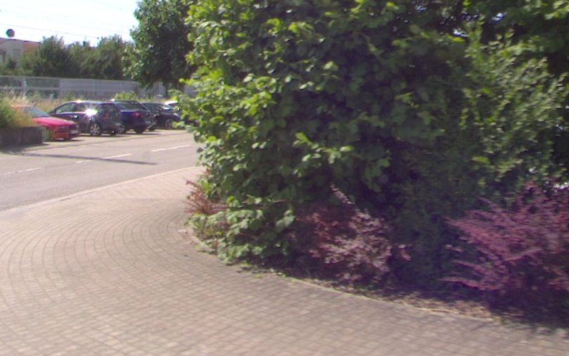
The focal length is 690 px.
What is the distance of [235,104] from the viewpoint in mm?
6361

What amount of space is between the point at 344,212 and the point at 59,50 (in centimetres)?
7155

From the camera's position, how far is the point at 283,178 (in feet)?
21.7

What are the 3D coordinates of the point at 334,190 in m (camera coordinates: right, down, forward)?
(0.47, 0.11, 6.30)

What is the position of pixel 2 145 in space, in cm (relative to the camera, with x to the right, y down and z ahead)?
(-890, -107, 2322)

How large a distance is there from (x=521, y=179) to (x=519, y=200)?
210mm

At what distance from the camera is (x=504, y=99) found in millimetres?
5166

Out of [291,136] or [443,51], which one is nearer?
[443,51]

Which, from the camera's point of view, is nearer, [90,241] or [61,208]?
[90,241]

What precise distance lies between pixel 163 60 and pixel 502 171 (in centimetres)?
3651

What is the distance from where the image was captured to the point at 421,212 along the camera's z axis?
5.51 m

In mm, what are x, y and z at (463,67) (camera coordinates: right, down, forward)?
(1582, -931, 5934)

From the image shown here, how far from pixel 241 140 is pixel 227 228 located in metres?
0.79

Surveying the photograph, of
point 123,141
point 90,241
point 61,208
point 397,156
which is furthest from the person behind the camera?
point 123,141

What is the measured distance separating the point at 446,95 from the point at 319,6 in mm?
1329

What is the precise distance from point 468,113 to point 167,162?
47.8 feet

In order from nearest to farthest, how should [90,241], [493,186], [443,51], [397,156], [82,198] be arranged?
[493,186]
[443,51]
[397,156]
[90,241]
[82,198]

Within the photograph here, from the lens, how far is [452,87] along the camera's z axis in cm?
554

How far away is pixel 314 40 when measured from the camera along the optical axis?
564 cm

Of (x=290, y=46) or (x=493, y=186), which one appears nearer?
(x=493, y=186)

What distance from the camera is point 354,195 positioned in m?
5.93

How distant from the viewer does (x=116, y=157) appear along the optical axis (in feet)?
66.3

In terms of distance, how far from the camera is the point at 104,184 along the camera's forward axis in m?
14.4
